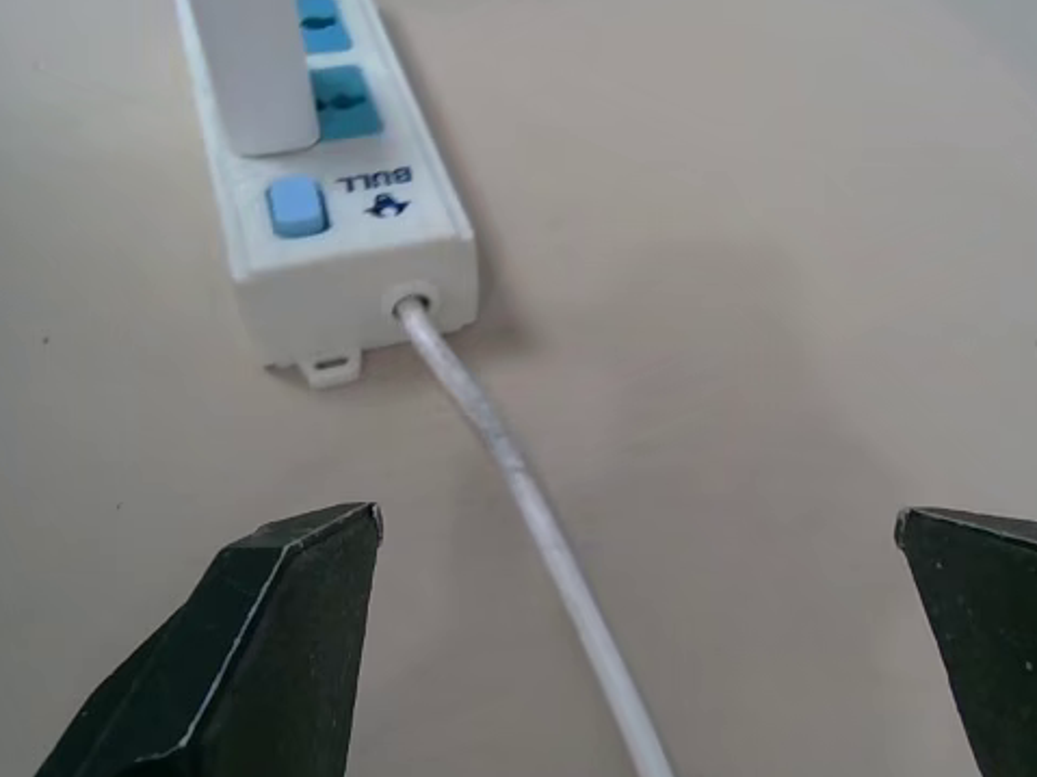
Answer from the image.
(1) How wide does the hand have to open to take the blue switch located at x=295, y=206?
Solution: Close to 13 millimetres.
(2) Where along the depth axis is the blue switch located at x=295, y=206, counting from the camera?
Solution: The blue switch located at x=295, y=206 sits about 198 millimetres away.
